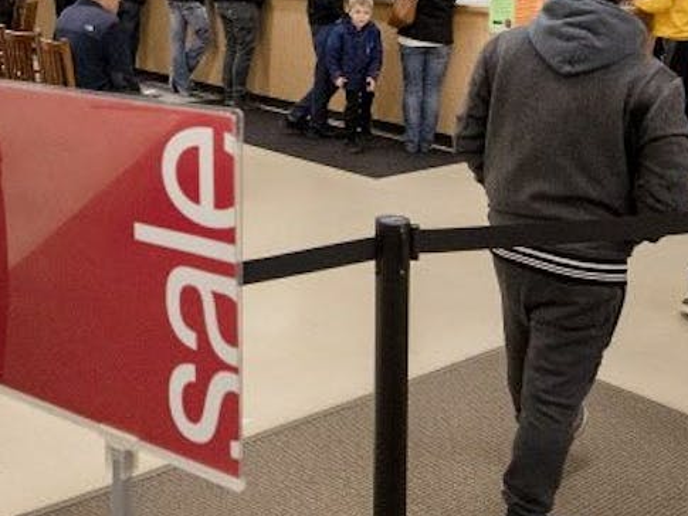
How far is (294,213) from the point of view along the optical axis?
20.2ft

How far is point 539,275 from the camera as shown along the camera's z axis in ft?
8.73

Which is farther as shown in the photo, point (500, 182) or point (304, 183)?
point (304, 183)

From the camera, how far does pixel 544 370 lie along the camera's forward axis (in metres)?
2.73

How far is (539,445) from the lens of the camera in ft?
9.08

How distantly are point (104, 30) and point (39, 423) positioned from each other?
300 cm

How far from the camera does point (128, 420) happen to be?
1.44m

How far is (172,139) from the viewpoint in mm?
1330

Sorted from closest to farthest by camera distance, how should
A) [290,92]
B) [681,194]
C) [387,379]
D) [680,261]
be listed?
[387,379] < [681,194] < [680,261] < [290,92]

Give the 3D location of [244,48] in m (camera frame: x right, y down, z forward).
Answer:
(-0.76, -1.59, 8.84)

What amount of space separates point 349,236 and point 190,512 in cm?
284

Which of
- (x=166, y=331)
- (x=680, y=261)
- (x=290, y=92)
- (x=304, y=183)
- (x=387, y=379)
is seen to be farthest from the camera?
(x=290, y=92)

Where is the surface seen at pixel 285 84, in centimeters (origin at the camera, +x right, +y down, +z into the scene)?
(-45, -134, 897)

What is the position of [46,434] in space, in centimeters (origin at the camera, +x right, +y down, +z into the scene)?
(-86, 51, 339)

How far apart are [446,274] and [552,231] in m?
3.07

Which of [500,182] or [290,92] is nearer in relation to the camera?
[500,182]

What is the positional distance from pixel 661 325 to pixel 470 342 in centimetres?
80

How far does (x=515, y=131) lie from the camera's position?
2.64 meters

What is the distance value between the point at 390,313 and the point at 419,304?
2.86m

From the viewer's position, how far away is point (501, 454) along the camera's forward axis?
3442mm

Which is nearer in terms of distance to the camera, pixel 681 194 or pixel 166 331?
pixel 166 331

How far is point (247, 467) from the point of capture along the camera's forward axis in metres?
3.22

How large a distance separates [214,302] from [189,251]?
0.21 ft
